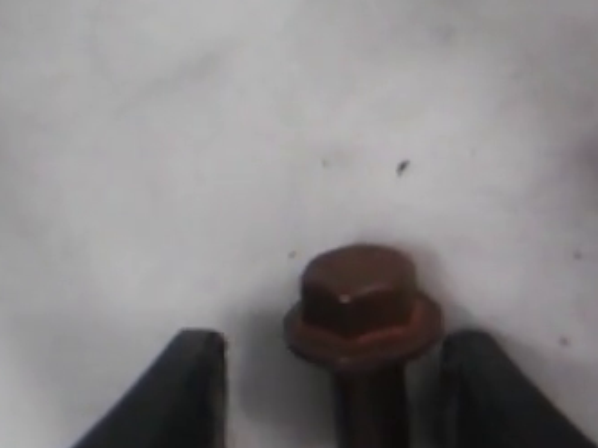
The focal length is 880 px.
Please report the distance between the lens and the point at (362, 181). Measure in mm.
Answer:
120 mm
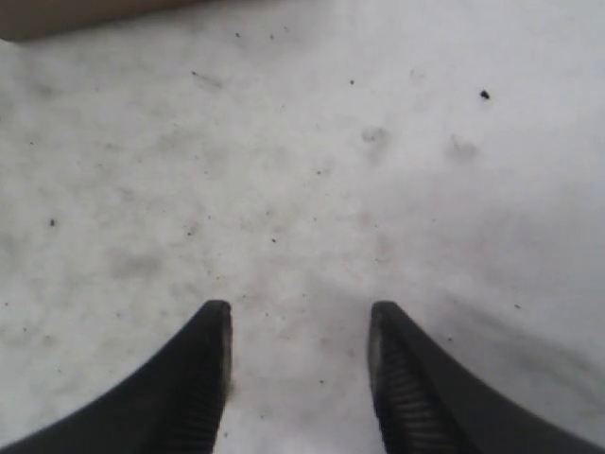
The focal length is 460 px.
Please report the distance between the lens and the point at (477, 362). Measure in mm.
Answer:
169 mm
